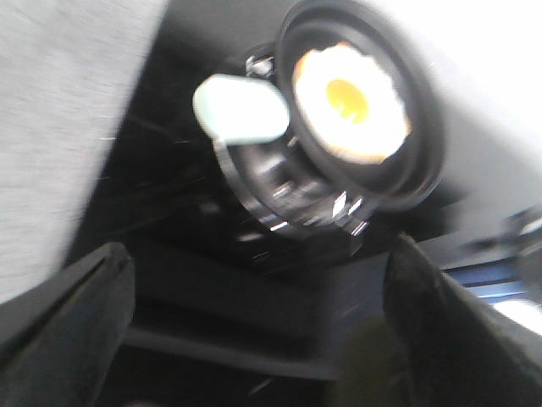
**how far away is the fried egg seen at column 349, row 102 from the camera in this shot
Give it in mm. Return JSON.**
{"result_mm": 305}

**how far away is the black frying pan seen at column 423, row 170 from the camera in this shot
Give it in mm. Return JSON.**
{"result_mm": 327}

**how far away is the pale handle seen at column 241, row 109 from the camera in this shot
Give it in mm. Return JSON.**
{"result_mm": 197}

